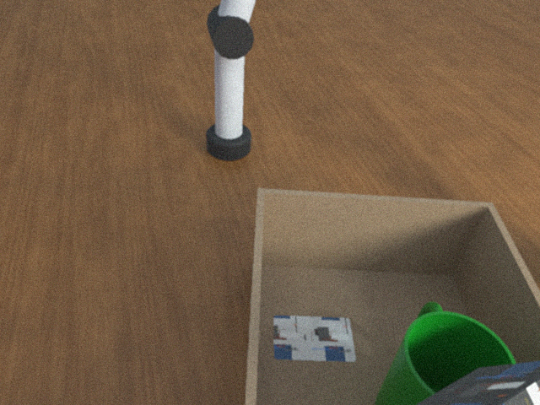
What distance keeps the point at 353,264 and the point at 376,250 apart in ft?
0.12

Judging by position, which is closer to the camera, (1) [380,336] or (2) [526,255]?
(1) [380,336]

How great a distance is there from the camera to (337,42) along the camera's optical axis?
1.14 metres

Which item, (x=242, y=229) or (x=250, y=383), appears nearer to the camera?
(x=250, y=383)

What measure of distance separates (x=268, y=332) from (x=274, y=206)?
138mm

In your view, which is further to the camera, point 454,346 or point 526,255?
point 526,255

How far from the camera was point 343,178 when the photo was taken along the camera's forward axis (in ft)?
2.37

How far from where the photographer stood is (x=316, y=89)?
3.098 ft

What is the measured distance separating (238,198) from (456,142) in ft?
1.40

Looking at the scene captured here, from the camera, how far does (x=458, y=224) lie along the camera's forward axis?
0.52 metres

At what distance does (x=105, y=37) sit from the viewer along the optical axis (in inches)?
42.19

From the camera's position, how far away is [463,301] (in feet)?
1.79

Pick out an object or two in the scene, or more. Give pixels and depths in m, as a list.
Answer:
- mug [439,355]: 0.433 m
- card [313,338]: 0.496 m

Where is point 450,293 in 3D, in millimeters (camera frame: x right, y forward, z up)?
(220, 557, -110)

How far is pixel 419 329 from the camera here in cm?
40.1

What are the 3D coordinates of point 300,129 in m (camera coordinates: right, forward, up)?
(0.055, 0.822, 0.131)

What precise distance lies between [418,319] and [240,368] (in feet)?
0.62

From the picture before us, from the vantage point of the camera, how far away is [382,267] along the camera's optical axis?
569 millimetres
